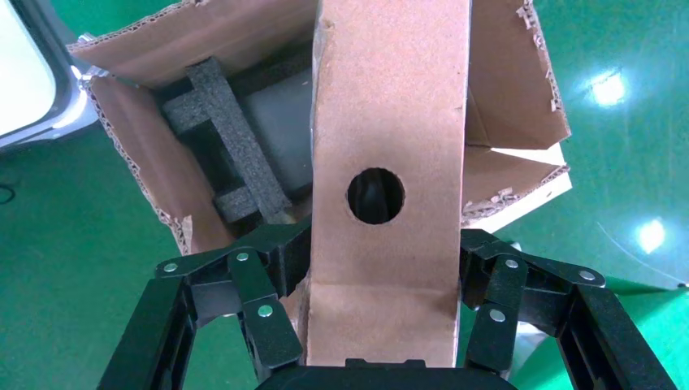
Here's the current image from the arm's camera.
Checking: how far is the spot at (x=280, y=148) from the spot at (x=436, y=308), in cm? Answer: 49.3 centimeters.
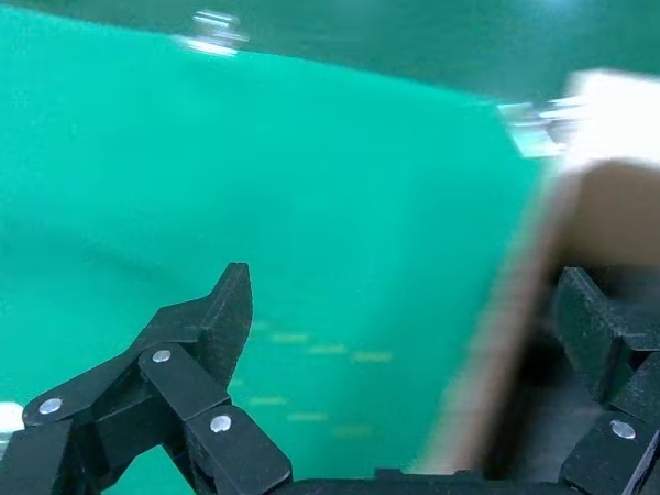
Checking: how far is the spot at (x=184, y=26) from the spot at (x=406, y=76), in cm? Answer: 36.2 centimeters.
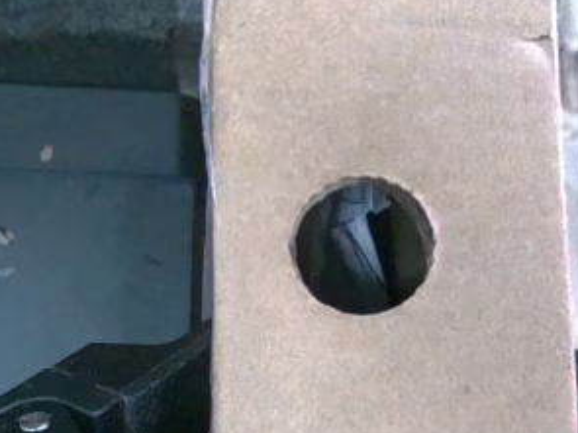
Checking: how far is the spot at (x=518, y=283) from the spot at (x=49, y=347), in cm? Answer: 33.6 centimeters.
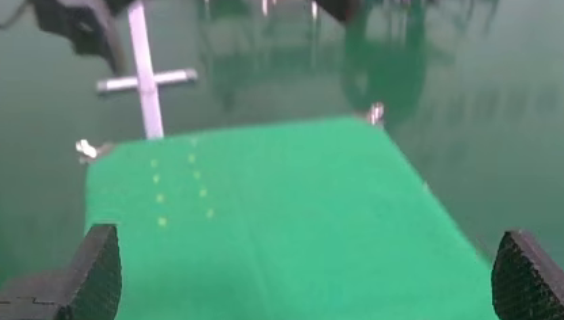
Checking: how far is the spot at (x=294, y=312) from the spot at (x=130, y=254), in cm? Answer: 31.4 centimeters.
